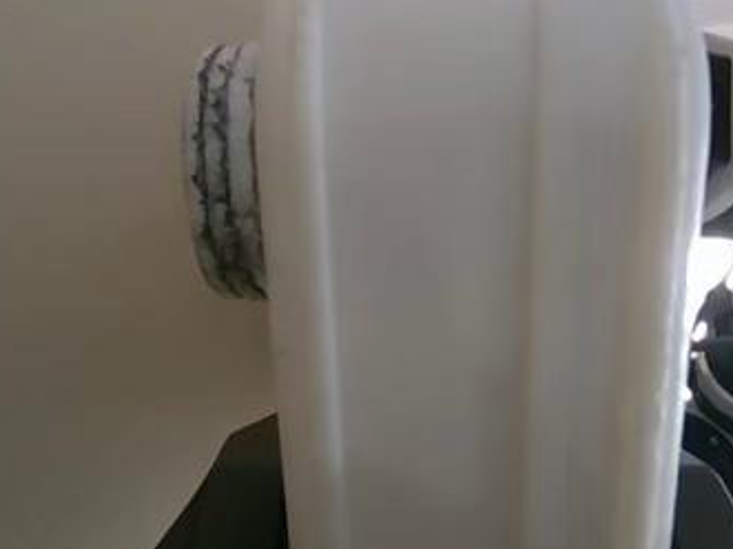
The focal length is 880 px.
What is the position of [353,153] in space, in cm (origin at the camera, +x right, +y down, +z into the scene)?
(-0.1, -0.8, 6.0)

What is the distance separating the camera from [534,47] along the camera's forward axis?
60mm

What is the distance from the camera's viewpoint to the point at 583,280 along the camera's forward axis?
5.9 centimetres

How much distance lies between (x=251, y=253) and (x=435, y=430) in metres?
0.020

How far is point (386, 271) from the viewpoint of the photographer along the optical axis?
0.059 m

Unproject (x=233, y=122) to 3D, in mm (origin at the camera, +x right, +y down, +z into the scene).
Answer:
(-10, -11, 66)

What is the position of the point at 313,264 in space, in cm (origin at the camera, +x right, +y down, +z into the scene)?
(-0.4, -0.1, 6.0)

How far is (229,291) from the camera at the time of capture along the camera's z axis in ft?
0.226

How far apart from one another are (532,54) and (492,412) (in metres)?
0.024

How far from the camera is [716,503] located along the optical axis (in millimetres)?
69

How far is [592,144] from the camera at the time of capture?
0.059 meters

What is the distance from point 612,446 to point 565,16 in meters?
0.029

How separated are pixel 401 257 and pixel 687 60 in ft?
0.075

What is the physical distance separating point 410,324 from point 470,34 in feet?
0.065

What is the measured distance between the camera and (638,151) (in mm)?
59

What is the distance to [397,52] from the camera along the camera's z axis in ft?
0.198

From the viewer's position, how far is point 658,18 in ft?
0.195
